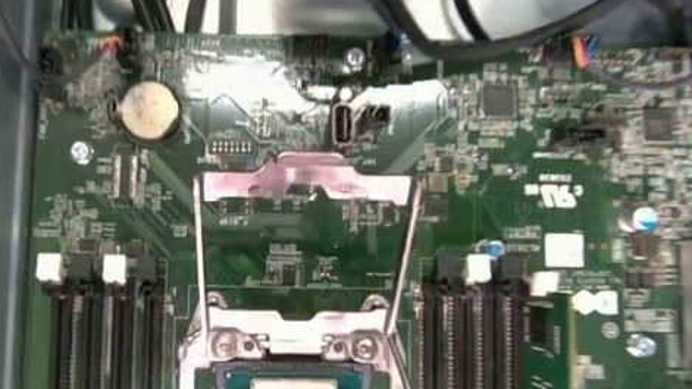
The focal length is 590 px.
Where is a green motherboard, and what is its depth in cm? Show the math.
Pixel: (567, 185)
Endpoints: (30, 295), (682, 303)
Apparent span = sqrt((682 - 30)^2 + (303 - 295)^2) = 652 px
Physical span: about 22.5 cm
Distance = focal length * physical span / apparent span = 590 * 22.5 / 652 = 20.4 cm
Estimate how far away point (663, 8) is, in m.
0.21
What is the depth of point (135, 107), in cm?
19.8
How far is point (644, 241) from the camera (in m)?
0.20
